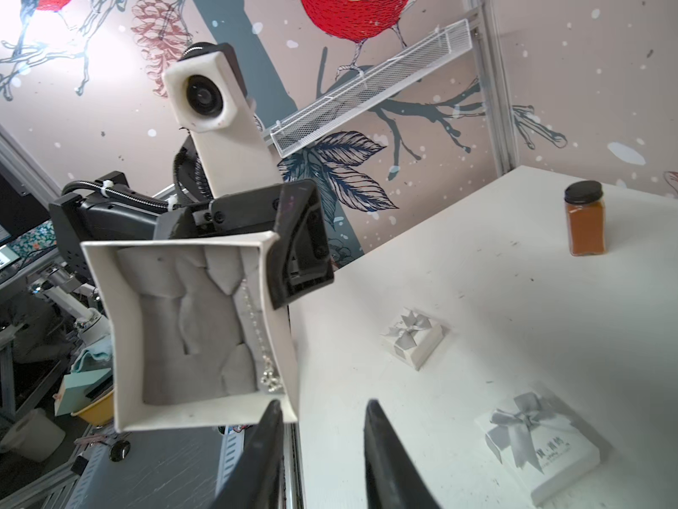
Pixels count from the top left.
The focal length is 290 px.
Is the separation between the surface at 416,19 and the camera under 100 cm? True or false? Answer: true
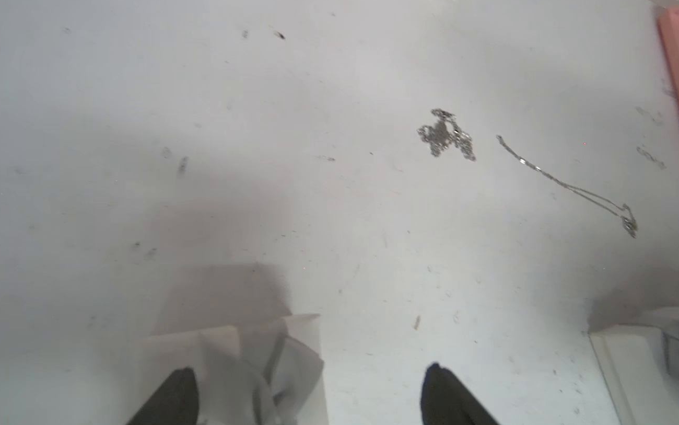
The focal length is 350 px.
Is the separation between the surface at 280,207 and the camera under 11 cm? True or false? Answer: false
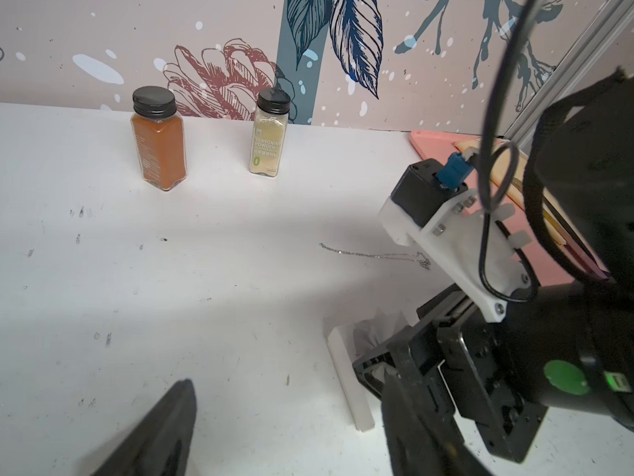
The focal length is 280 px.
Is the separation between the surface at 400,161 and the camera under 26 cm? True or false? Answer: false
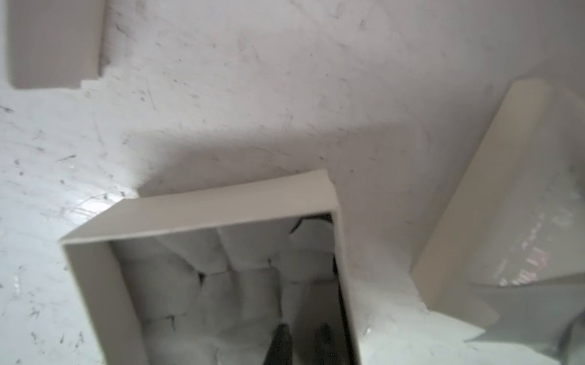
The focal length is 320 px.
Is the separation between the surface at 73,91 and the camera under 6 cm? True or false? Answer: false
